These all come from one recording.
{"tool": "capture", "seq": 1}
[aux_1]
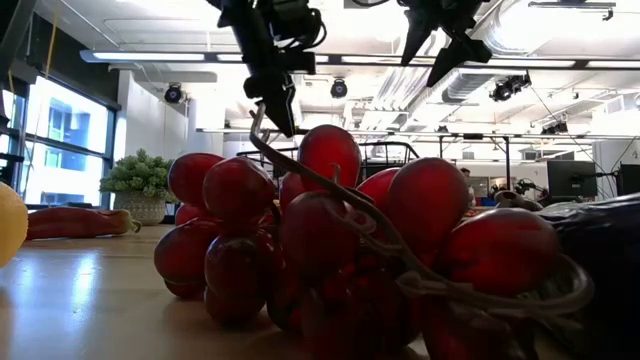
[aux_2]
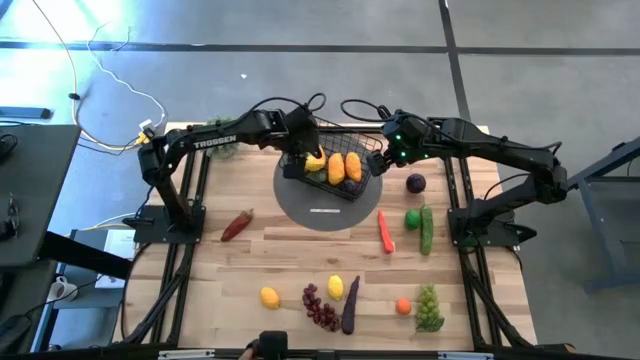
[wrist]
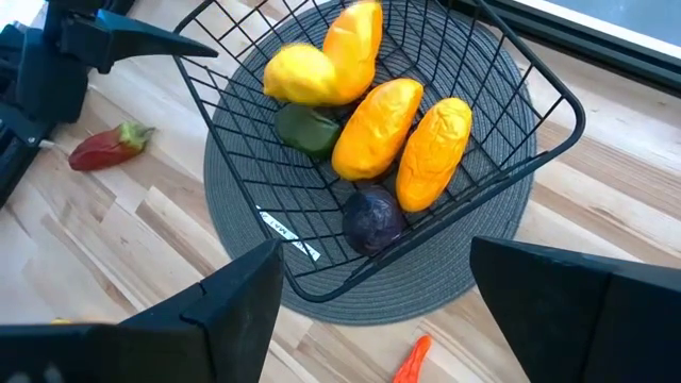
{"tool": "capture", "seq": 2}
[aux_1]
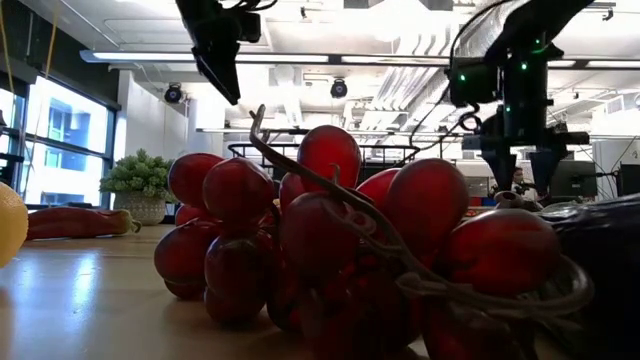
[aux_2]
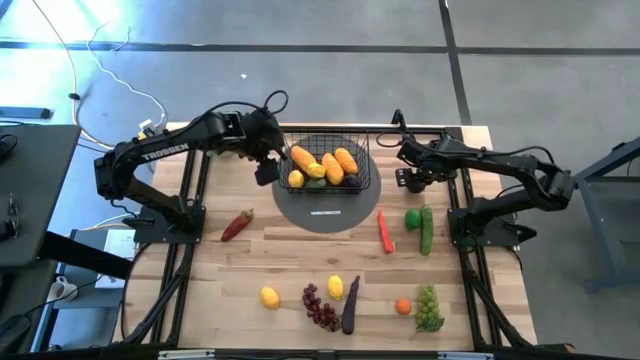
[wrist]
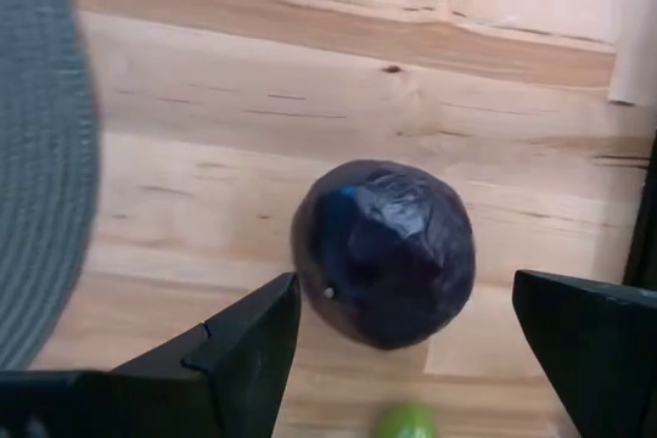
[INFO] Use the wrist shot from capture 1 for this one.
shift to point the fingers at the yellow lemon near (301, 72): Left by 5.1 cm / up by 4.7 cm.
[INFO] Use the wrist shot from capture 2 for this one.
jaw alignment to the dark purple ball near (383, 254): Left by 0.7 cm / up by 0.6 cm.
